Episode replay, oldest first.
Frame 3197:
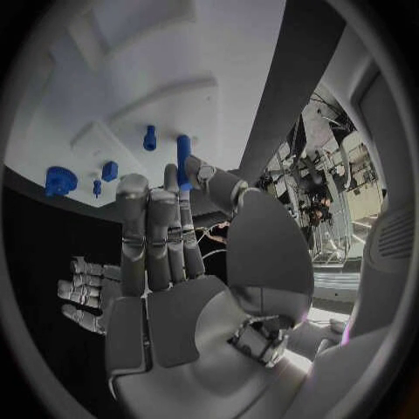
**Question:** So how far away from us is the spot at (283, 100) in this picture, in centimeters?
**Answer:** 11 cm

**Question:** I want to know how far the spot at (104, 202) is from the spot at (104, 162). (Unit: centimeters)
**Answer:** 18 cm

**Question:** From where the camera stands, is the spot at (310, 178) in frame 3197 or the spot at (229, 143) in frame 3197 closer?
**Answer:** the spot at (229, 143) in frame 3197

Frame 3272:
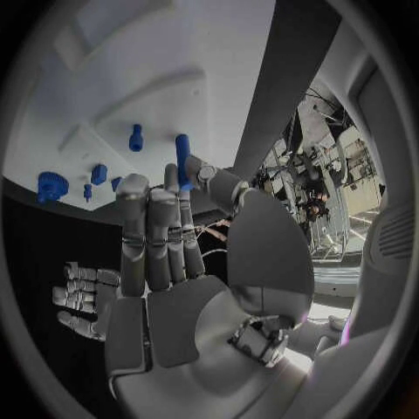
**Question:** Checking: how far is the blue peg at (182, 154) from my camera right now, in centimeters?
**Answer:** 12 cm

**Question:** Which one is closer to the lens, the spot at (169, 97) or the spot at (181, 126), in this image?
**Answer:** the spot at (169, 97)

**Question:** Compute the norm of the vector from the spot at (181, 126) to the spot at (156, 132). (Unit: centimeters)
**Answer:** 3 cm

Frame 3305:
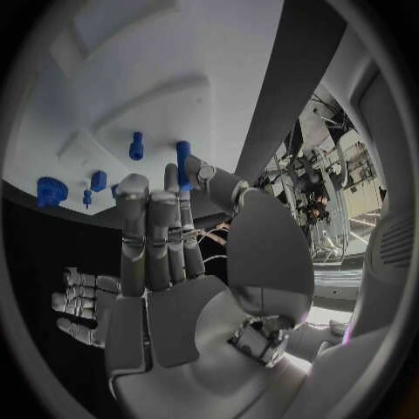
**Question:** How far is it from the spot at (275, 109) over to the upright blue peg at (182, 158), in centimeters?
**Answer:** 12 cm

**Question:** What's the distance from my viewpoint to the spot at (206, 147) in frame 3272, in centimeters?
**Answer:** 17 cm

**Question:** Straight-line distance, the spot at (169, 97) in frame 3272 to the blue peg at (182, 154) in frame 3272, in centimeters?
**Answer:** 5 cm

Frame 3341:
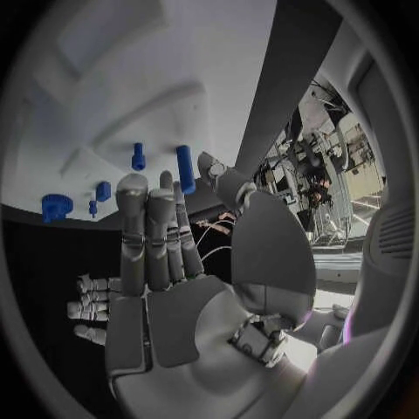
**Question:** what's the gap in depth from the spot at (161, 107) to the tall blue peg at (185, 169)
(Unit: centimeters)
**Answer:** 5 cm

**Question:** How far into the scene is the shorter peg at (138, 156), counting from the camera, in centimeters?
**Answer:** 10 cm

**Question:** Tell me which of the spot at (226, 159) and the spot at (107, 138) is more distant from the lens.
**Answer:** the spot at (226, 159)

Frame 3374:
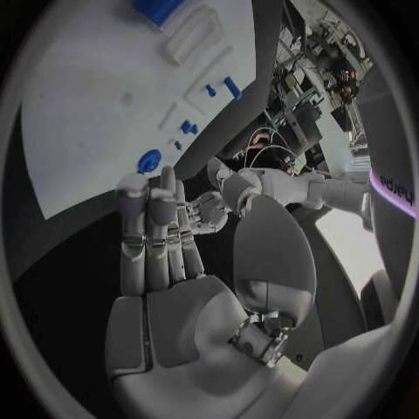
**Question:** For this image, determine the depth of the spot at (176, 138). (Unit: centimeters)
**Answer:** 28 cm

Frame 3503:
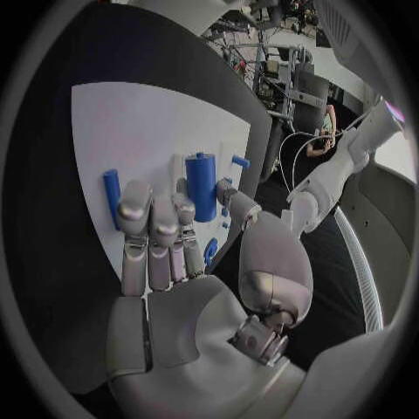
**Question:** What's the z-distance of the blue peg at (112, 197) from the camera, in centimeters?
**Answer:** 9 cm

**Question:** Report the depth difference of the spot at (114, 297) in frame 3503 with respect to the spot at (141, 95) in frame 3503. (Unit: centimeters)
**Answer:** 5 cm

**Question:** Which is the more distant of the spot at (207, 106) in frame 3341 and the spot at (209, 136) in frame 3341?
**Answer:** the spot at (209, 136) in frame 3341

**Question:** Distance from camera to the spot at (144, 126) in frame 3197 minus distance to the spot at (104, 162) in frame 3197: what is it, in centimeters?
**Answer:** -2 cm

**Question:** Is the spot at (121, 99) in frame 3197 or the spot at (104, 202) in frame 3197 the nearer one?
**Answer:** the spot at (121, 99) in frame 3197

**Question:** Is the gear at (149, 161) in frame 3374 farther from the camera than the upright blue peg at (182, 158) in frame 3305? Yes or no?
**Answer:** yes

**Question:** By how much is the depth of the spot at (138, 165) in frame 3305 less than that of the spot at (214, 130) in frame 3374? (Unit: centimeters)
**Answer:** 28 cm

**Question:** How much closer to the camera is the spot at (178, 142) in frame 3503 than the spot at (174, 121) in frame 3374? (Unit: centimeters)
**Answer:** 7 cm

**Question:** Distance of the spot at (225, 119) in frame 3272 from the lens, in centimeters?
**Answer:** 13 cm

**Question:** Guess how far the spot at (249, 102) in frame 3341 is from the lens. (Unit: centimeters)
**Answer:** 10 cm

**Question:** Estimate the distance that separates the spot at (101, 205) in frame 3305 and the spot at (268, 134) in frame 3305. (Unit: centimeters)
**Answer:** 37 cm

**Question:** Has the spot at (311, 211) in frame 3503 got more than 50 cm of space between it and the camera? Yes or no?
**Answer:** no

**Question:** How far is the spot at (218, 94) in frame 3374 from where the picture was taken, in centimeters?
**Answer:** 22 cm

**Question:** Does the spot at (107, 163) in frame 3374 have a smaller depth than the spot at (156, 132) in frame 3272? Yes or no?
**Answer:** no

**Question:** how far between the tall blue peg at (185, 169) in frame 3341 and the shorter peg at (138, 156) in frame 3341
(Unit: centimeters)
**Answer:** 5 cm

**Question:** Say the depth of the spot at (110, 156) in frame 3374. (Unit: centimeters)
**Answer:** 16 cm

